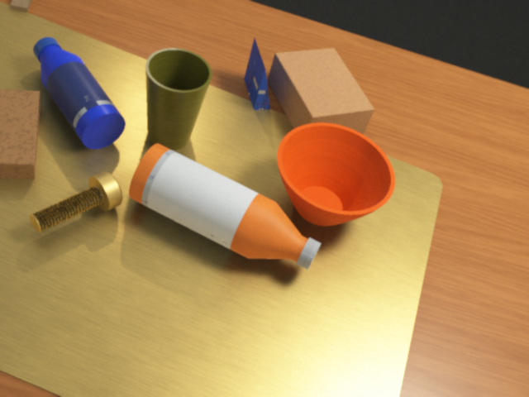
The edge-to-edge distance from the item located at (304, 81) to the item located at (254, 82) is 8 millimeters.
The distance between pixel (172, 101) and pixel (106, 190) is 115 millimeters.
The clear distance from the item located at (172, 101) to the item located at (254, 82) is 87 millimeters.
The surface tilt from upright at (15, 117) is 90°.
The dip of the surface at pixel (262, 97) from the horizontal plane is 90°.
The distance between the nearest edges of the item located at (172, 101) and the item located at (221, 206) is 32 millimeters.
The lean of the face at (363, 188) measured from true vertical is 30°.
